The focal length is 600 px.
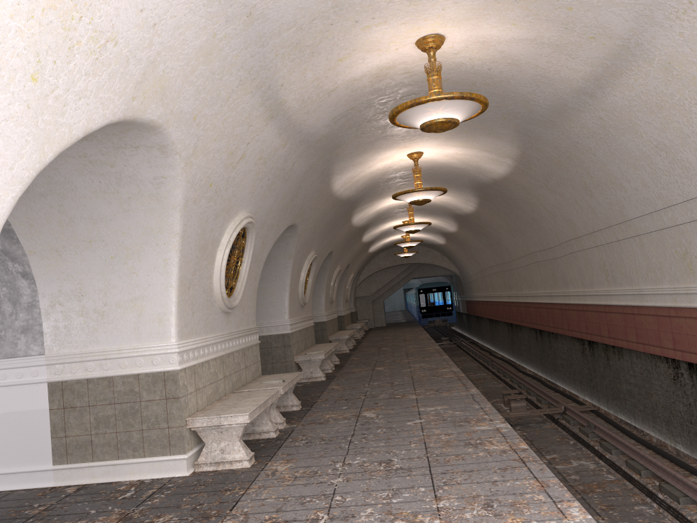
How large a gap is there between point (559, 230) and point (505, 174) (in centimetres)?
150

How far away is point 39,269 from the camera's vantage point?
5.70m

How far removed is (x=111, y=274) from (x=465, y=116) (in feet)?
12.3

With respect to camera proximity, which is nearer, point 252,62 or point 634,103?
point 252,62

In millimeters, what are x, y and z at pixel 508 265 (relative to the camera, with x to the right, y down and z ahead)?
(4669, 129, 17659)

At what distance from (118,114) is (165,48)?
0.52 m

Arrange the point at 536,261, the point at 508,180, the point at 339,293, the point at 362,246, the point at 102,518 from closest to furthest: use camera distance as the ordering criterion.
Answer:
the point at 102,518
the point at 508,180
the point at 536,261
the point at 362,246
the point at 339,293

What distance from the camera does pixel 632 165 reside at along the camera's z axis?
289 inches

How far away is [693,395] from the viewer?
760cm

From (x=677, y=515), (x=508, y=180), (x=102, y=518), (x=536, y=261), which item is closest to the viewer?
(x=102, y=518)

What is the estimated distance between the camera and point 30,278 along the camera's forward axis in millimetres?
5737

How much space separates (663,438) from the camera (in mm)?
8644

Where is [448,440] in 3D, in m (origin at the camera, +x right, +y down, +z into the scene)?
(0.97, 1.75, 5.90)

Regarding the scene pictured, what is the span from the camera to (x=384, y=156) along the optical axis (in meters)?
10.7

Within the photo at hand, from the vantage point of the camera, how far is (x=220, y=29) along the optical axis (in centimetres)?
422

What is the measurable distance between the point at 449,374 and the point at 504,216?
17.1ft

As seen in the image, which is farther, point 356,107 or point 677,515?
point 356,107

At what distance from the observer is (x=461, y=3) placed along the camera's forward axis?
17.8 feet

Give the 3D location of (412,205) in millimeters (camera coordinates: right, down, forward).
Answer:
(1847, -1593, 17329)

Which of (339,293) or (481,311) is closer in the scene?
(339,293)

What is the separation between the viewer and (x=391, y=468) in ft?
16.9

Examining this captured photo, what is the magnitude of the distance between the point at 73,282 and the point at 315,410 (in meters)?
3.90

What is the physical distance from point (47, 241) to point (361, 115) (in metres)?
4.17
